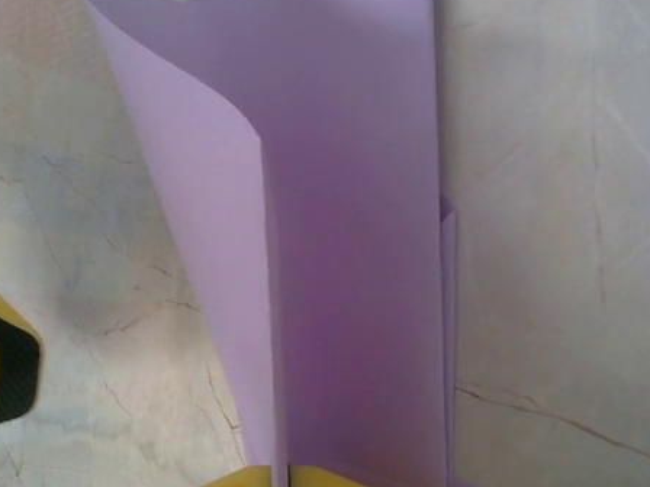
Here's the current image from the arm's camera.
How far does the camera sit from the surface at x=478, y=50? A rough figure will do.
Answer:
roughly 9 cm
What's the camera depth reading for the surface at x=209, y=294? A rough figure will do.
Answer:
roughly 12 cm
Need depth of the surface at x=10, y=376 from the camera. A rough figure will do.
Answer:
roughly 10 cm
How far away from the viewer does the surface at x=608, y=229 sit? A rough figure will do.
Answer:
roughly 8 cm
